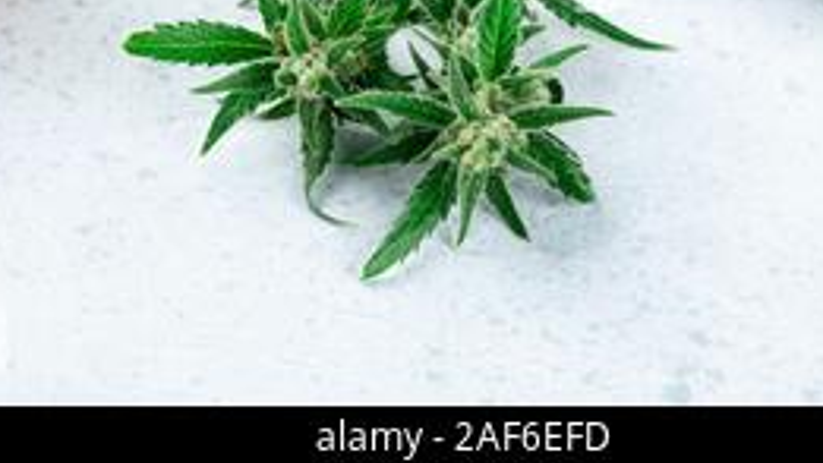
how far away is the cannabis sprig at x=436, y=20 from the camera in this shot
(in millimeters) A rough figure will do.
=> 915 millimeters
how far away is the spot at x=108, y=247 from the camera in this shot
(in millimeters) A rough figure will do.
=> 905 millimeters
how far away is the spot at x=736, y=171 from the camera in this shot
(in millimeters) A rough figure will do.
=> 914 millimeters
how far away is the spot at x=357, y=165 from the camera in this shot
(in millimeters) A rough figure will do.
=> 903 millimeters
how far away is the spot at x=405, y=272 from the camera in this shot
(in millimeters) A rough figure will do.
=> 896 millimeters
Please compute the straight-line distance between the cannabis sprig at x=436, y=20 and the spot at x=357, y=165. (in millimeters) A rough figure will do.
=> 39 millimeters
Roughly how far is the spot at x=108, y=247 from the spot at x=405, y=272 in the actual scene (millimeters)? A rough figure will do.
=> 67 millimeters
